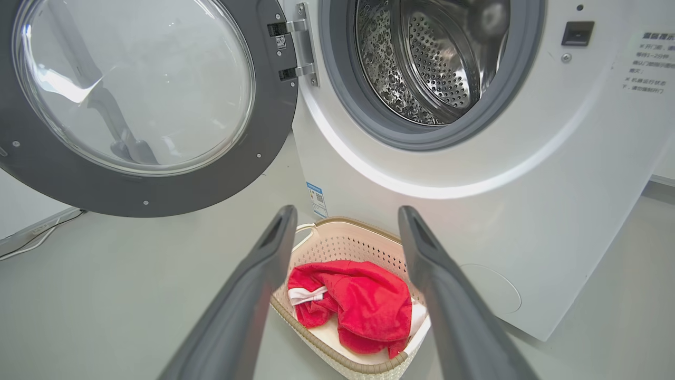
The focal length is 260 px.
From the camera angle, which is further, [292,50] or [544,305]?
[292,50]

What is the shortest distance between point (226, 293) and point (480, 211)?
37.7 centimetres

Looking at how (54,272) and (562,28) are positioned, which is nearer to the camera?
(562,28)

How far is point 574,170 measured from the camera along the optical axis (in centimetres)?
26.3

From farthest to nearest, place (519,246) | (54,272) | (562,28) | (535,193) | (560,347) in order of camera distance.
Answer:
(54,272), (560,347), (519,246), (535,193), (562,28)

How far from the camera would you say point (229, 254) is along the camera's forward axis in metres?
0.722

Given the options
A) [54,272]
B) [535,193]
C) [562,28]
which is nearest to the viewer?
[562,28]

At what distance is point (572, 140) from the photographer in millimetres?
252

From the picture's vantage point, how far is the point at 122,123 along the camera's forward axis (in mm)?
328

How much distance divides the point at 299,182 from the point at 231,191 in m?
0.527

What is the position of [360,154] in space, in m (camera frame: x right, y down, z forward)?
(0.049, -0.103, 0.504)

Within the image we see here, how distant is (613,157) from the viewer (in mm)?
235

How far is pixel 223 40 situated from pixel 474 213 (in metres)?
0.416

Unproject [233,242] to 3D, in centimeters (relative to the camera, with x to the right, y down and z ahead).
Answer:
(-29.9, 10.3, 76.2)

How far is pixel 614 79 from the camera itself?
210 millimetres

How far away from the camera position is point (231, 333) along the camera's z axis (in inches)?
2.39

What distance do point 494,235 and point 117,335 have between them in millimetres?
762

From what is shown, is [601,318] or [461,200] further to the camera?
[601,318]

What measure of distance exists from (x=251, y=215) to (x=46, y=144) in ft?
1.859

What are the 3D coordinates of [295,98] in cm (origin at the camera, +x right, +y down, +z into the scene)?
(-7.6, -20.5, 48.8)

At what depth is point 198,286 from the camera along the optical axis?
638 millimetres

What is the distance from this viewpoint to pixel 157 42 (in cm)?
31.0

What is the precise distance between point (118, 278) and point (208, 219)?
28.5 cm
